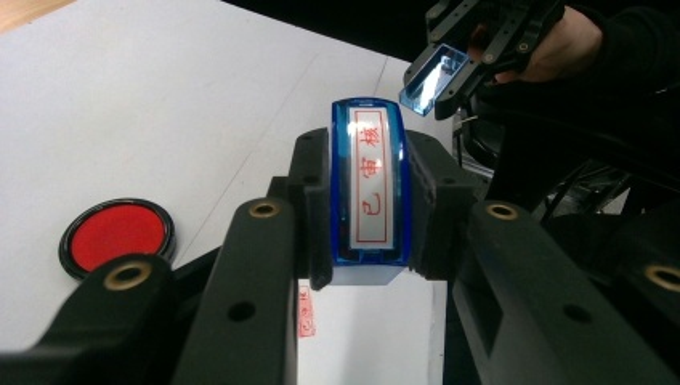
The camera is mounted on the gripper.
Q1. What is the distance between the blue stamp seen at (369, 193) and the surface at (165, 69), measured point to point?
A1. 0.378 metres.

Q2. What's the distance to the surface at (95, 50) from the camera position?
A2. 0.379 metres.

Q3. Is the blue stamp seen at (369, 193) farther from the camera than the surface at (461, 55), or is it the other way around?
A3. The surface at (461, 55).

Q4. what is distance of the surface at (353, 66) to the camera
A4. 0.472 metres.

Q5. In the actual world, the surface at (461, 55) is how far from the surface at (353, 66)?
A5. 0.259 metres.

